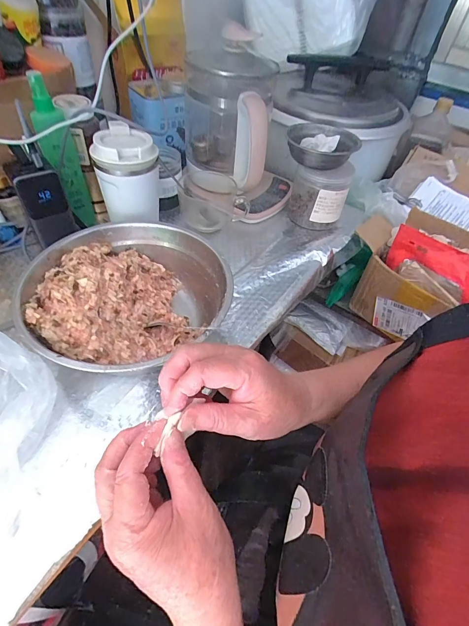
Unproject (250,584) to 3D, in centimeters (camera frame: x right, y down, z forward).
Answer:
(1.4, 23.8, 28.6)

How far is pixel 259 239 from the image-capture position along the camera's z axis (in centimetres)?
57.8

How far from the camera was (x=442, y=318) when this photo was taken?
247mm

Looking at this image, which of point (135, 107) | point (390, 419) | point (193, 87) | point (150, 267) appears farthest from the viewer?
point (135, 107)

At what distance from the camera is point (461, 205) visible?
0.710 m

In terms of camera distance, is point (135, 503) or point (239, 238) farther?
point (239, 238)

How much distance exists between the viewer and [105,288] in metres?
0.379

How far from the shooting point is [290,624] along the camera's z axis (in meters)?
0.186

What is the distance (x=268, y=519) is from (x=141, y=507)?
17.1 cm

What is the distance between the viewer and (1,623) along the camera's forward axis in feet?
0.795

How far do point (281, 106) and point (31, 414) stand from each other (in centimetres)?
76.2

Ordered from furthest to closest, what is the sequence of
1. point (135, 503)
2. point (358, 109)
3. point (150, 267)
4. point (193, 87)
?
point (358, 109) → point (193, 87) → point (150, 267) → point (135, 503)

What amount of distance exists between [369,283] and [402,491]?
472 mm

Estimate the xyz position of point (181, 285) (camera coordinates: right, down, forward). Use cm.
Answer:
(-7.7, -4.0, 47.1)

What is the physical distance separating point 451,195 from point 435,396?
27.25 inches

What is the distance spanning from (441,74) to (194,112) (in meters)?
0.723

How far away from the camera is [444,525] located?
0.159 meters

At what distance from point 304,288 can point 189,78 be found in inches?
15.48

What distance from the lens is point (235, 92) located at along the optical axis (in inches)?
20.00

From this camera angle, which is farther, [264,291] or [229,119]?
[229,119]

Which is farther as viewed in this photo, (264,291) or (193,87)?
(193,87)

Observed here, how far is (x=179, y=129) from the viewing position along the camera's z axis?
0.671 m

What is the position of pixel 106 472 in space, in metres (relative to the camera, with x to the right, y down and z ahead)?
(-0.084, 0.104, 0.212)
